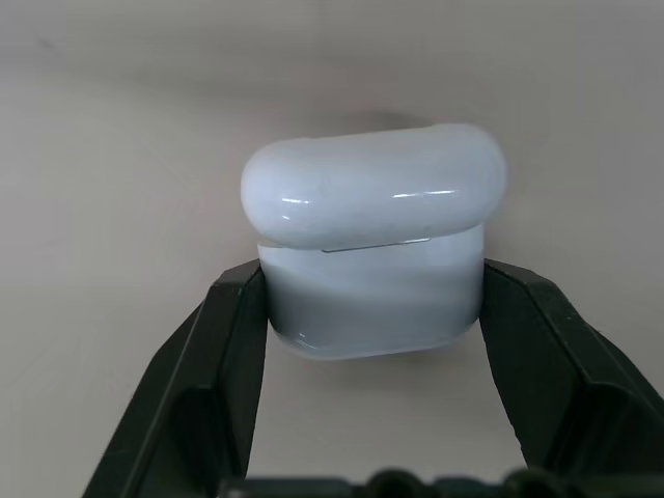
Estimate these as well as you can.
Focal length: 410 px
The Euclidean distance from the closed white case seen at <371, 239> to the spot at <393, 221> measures 0.6 centimetres.
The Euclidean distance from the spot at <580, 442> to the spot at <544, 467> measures 0.8 centimetres.
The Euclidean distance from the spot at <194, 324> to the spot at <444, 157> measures 5.3 centimetres.
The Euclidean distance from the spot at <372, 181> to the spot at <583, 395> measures 4.8 centimetres.
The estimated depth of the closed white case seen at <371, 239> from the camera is 7.9 centimetres.
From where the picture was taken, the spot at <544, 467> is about 6.8 centimetres away.
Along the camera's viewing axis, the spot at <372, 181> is 7.4 centimetres out.
